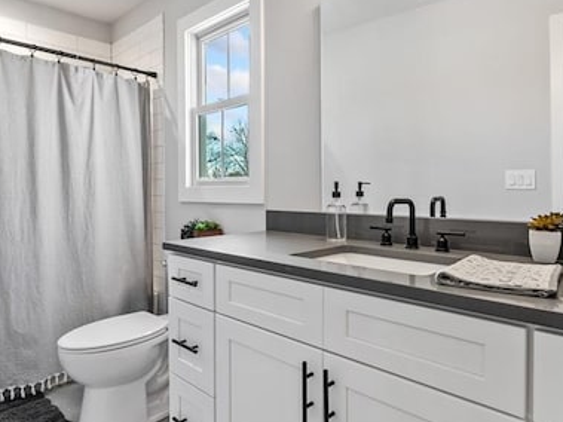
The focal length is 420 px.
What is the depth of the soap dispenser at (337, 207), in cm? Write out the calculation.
Opposite edges: (336, 180), (336, 241)
True size: about 25.1 cm
Size in pixels = 241 - 180 = 61 px
Distance from the camera = focal length * true size / size in pixels = 420 * 25.1 / 61 = 172.8 cm
